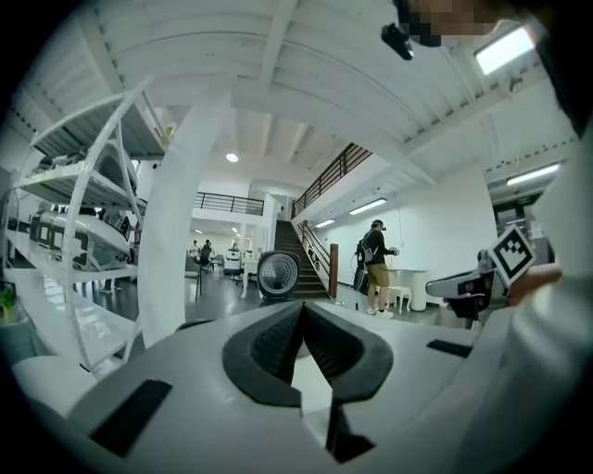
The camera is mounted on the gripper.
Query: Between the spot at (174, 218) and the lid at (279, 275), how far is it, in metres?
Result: 0.713 metres
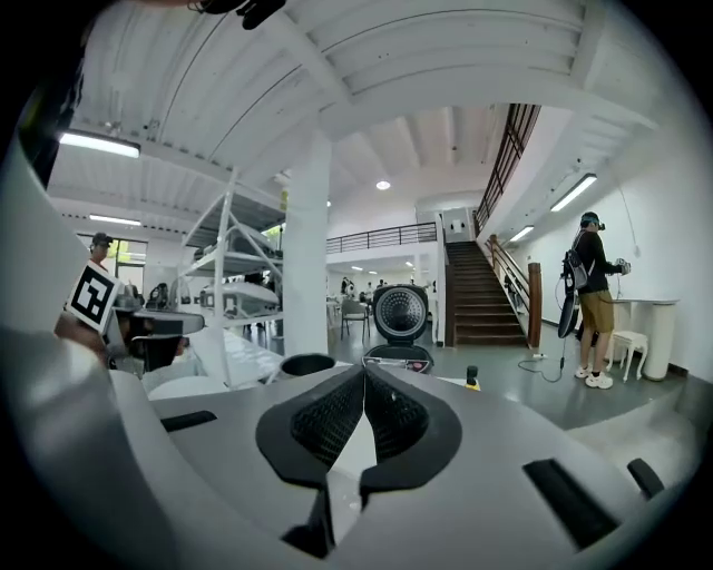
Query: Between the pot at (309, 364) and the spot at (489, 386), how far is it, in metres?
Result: 1.809 metres
